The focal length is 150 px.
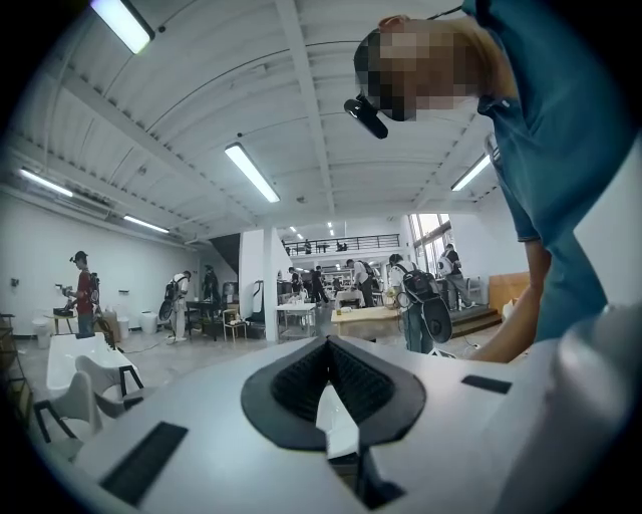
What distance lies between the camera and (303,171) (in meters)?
2.158

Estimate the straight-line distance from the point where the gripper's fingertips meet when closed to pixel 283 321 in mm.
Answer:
3719

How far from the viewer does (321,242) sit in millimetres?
5472

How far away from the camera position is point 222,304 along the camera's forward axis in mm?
3235

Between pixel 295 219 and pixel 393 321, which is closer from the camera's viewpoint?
pixel 393 321

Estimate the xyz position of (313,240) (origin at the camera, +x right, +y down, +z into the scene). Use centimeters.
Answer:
(-33.9, -70.9, 547.2)

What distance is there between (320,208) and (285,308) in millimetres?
2290

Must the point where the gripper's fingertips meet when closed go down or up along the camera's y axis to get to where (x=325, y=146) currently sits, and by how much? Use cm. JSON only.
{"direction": "up", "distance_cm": 153.5}

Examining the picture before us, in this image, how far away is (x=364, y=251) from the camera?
215.70 inches

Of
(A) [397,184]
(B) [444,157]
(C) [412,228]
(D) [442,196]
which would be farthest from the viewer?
(C) [412,228]

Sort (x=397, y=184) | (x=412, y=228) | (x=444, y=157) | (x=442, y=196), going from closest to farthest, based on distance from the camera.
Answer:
(x=444, y=157)
(x=397, y=184)
(x=442, y=196)
(x=412, y=228)

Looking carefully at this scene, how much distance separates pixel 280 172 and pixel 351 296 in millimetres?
3266

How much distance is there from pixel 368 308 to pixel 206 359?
9.641ft

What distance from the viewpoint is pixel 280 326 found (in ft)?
10.979

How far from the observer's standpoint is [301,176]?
7.459ft

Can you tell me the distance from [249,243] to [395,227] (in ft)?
17.079

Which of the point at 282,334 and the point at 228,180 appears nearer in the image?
the point at 228,180

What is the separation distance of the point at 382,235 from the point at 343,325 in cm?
447.2

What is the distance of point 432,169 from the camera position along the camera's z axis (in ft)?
6.568

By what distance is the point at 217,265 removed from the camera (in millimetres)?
4534

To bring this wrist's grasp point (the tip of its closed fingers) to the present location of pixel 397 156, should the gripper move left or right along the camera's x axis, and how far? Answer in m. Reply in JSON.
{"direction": "right", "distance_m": 1.090}

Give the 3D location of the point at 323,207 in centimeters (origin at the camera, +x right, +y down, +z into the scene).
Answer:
(1.7, -119.9, 333.3)

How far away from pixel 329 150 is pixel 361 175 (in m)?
0.777

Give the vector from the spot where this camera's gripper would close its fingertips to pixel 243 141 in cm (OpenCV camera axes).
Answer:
(-98.2, -151.1, 133.1)

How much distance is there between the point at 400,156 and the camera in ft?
5.970

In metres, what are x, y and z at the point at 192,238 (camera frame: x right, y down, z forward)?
(-3.999, -0.656, 3.756)

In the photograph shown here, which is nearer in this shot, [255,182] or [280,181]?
[255,182]
